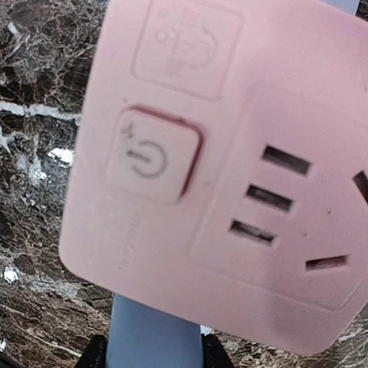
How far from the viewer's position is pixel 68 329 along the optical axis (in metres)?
0.19

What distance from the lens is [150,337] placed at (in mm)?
79

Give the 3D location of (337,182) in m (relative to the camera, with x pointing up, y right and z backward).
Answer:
(0.000, 0.023, -0.044)

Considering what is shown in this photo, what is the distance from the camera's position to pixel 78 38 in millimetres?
125

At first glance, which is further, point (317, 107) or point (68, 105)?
point (68, 105)

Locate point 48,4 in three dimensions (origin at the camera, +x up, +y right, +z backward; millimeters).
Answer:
(82, -60, -121)

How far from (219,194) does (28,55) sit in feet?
0.43

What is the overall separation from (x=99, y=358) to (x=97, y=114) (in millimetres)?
65

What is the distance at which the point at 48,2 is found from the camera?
0.12 metres

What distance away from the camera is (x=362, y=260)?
1.88 inches

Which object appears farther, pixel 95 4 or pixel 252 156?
pixel 95 4

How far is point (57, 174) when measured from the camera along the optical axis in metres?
0.15

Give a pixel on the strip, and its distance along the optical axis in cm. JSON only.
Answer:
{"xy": [153, 355], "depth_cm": 7.5}

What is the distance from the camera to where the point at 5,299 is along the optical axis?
0.20 meters

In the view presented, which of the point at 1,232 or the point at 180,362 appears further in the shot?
the point at 1,232

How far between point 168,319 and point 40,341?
0.586ft

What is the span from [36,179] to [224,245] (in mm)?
132

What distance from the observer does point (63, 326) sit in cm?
19.3
